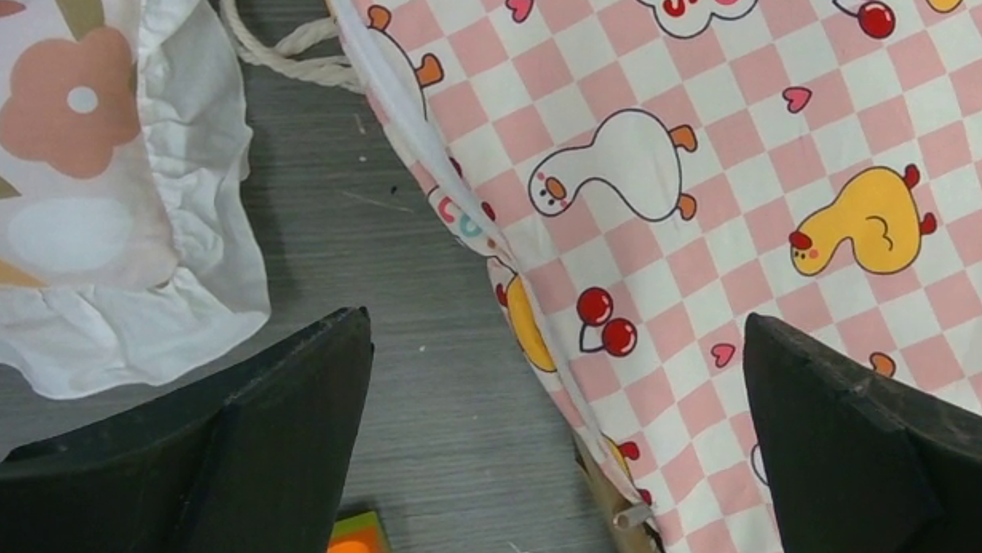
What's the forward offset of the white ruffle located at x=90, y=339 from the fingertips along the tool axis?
Roughly 75 millimeters
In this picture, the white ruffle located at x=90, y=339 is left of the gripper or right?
Left
